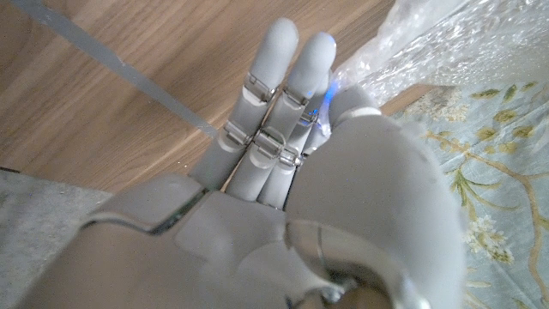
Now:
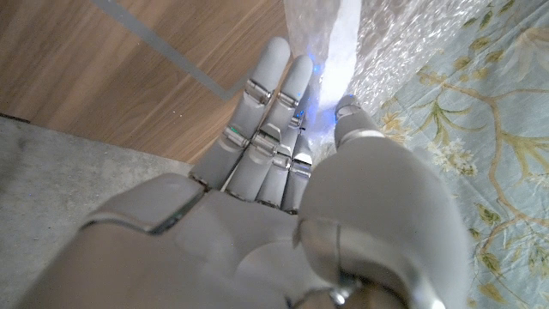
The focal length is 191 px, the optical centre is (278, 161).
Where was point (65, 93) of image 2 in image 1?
[63, 146]
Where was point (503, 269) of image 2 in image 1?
out of view
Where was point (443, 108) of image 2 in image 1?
[467, 179]
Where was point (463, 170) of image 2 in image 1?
[496, 254]
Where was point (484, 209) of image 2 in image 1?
[525, 308]
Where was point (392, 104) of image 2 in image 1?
hidden
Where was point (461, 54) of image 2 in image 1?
[484, 124]
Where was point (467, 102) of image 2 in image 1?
[494, 176]
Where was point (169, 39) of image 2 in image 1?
[182, 98]
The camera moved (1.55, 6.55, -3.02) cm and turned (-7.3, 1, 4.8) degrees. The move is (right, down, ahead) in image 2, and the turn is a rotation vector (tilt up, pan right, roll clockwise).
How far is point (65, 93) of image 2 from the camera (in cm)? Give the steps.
Same point in image 1: (63, 146)
Lens distortion: small, but non-square pixels can throw off triangulation
Estimated depth ≈ 28.2 cm
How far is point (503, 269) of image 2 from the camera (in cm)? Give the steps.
Same point in image 1: out of view, so can't triangulate
Estimated depth ≈ 38.2 cm
